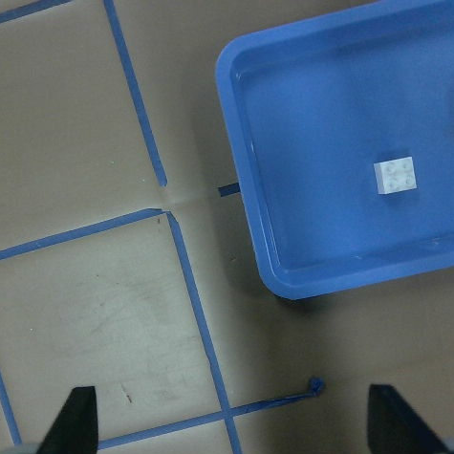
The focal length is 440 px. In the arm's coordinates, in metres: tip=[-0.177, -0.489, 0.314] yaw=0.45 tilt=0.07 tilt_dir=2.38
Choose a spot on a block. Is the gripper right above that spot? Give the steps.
Block: pixel (396, 177)
Going straight down, the gripper lands at: (222, 271)
Gap right in the picture ≈ 0.176 m
Gap up in the picture ≈ 0.095 m
Picture right, in the arm's axes = (cos(yaw), sin(yaw)) = (cos(0.45), sin(0.45)) = (0.900, 0.435)
Picture up, in the arm's axes = (-sin(yaw), cos(yaw)) = (-0.435, 0.900)
Move = gap right × picture right + gap up × picture up = 0.176 × (0.900, 0.435) + 0.095 × (-0.435, 0.900) = (0.117, 0.162) m
Target = tip + move = (-0.177, -0.489) + (0.117, 0.162) = (-0.060, -0.327) m
Length of the move = √(0.117² + 0.162²) = 0.200 m
Lined up (within 0.02 m)? 0.200 ≥ 0.02, so no
